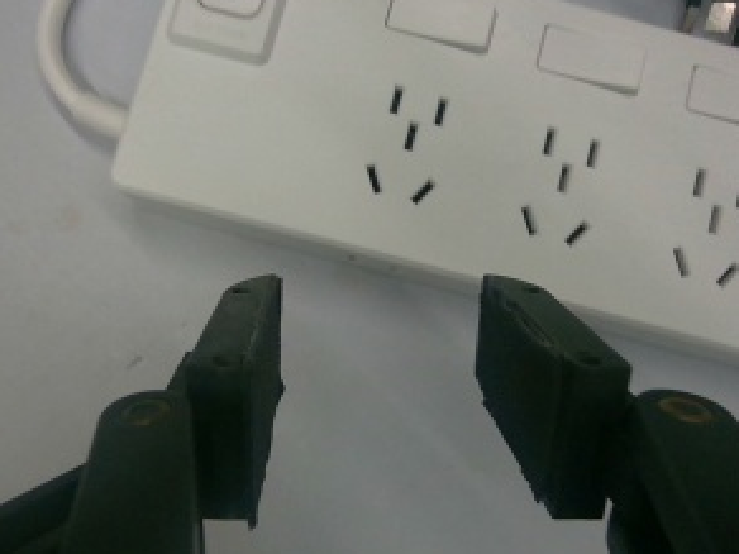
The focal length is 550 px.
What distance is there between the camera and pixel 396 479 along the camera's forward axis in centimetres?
16.9

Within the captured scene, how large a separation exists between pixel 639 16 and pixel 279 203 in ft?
0.453

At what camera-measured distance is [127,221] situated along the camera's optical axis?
0.169 m

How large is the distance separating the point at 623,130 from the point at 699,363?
79mm

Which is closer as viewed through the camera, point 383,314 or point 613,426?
point 613,426

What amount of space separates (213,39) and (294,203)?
0.051 m

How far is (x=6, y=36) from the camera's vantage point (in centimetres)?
17.1

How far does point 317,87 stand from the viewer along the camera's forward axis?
0.153 metres

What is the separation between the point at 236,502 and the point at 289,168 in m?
0.098

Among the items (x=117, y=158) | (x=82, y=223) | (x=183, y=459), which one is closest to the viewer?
(x=183, y=459)

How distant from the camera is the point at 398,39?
0.156 meters

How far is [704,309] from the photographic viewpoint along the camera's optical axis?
0.515ft

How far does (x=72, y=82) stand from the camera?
6.45 inches

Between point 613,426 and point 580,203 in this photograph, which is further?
point 580,203

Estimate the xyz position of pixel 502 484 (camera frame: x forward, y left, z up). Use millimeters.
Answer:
(172, -41, -64)

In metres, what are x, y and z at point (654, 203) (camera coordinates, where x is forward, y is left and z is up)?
(0.158, -0.079, 0.020)

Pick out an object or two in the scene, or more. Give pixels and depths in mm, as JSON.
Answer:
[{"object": "main power button", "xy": [229, 11], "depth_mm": 151}, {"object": "white power strip", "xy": [479, 145], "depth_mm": 155}]

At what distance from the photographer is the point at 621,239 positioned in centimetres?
15.7
